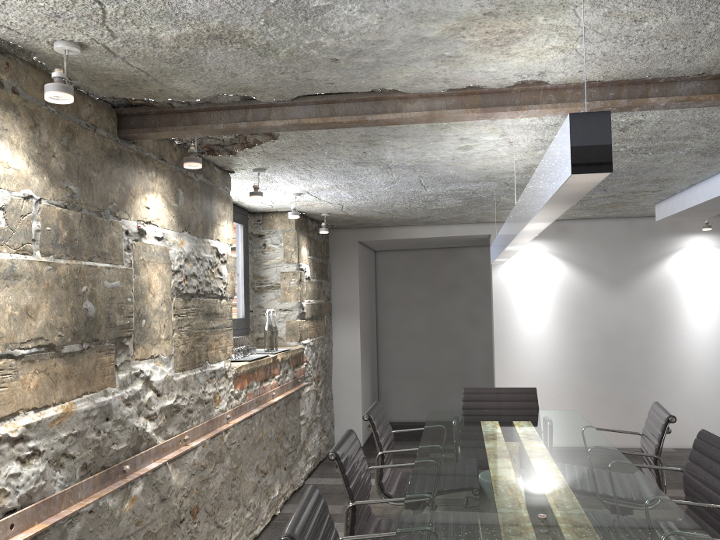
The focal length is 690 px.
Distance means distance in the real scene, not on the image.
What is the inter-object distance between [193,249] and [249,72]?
4.12 ft

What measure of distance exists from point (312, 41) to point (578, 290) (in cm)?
509

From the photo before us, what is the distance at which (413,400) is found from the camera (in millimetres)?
8013

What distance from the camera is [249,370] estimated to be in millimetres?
4040

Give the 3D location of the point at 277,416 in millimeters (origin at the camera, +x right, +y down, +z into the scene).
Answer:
(-560, 995, 4655)

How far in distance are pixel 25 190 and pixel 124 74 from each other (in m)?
0.49

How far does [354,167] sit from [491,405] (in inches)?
70.2

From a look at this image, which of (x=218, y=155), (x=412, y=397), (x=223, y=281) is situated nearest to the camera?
(x=218, y=155)

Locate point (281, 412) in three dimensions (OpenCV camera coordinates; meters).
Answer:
(-0.54, 0.99, 4.75)

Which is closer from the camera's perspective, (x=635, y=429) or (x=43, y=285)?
(x=43, y=285)

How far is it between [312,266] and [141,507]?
3471 millimetres

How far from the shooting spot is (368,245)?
7409mm

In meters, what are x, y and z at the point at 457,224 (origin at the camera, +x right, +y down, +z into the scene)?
(0.94, -0.44, 6.67)

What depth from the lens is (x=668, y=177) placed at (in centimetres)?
434

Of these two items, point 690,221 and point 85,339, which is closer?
point 85,339

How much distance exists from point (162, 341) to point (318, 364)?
323 cm

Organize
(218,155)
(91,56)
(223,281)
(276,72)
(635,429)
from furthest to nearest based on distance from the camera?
(635,429), (223,281), (218,155), (276,72), (91,56)

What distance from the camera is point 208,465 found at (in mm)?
3380

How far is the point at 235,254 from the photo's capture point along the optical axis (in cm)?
515

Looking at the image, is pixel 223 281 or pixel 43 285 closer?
pixel 43 285

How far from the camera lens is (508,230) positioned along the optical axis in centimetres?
277

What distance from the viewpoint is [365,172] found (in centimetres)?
396

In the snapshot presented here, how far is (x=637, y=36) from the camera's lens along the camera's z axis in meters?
1.98
